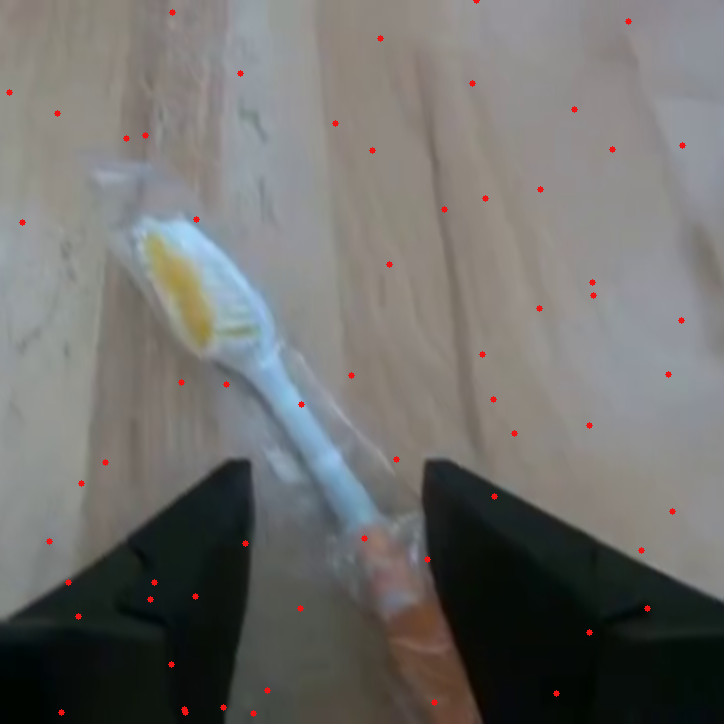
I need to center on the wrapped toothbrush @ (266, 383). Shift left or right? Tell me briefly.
My answer: left.
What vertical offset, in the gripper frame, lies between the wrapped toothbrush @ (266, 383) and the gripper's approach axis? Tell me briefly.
It's 1.6 centimetres up.
